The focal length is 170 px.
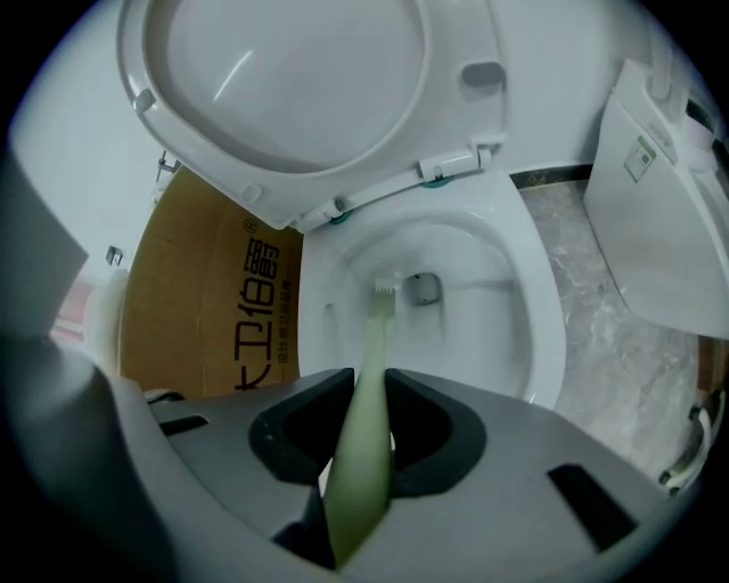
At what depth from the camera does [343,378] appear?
95 mm

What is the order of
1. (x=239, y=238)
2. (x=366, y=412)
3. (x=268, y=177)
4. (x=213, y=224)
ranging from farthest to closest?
1. (x=239, y=238)
2. (x=213, y=224)
3. (x=268, y=177)
4. (x=366, y=412)

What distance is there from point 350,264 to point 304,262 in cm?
8.8

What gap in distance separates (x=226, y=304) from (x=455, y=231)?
1.363 ft

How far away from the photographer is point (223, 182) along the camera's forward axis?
0.577 feet

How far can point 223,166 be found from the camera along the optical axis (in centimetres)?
15.4

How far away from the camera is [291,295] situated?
0.392 metres

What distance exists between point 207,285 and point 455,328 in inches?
18.66

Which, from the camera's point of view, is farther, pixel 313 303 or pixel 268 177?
pixel 313 303

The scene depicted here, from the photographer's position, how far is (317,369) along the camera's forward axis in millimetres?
247

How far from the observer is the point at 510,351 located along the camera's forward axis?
0.191m

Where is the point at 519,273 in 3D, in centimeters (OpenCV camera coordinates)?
(16.6, -1.4, 15.1)

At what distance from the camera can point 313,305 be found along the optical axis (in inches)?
11.01

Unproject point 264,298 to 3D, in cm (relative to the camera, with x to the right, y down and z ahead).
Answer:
(-21.8, 2.6, 33.4)

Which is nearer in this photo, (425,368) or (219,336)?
(219,336)

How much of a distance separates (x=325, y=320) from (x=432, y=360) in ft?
0.754

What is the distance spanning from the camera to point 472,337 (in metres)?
0.280
